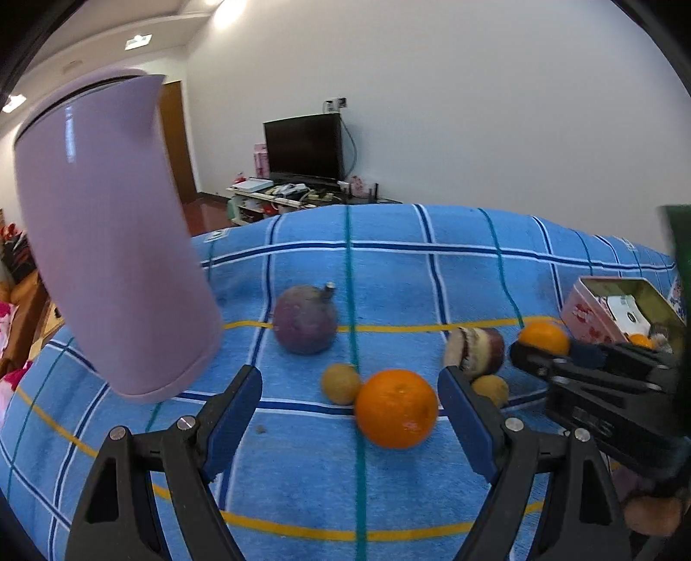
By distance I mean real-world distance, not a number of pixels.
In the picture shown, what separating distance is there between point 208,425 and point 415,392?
10.3 centimetres

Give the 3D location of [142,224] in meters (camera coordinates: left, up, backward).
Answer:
(0.123, 0.044, -0.119)

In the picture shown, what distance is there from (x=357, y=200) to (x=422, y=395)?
139.2 centimetres

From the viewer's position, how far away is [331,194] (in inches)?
59.34

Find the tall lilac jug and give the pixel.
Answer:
(112, 242)

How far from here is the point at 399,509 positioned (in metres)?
0.105

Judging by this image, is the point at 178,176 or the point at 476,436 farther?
the point at 178,176

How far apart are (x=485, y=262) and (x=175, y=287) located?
27.2 cm

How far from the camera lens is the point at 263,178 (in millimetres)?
2099

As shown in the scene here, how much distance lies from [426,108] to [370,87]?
38.2 cm

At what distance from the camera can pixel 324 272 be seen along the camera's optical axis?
236 mm

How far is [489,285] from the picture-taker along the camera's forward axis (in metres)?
0.232

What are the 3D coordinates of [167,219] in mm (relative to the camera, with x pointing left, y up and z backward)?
(121, 52, -143)

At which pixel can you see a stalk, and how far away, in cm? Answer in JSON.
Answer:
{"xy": [328, 291], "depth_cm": 17.9}

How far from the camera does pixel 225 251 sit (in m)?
0.264

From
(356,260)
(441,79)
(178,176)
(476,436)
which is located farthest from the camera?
(178,176)

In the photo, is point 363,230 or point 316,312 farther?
point 363,230

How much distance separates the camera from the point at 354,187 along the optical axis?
4.812 ft

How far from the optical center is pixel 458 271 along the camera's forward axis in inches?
9.33
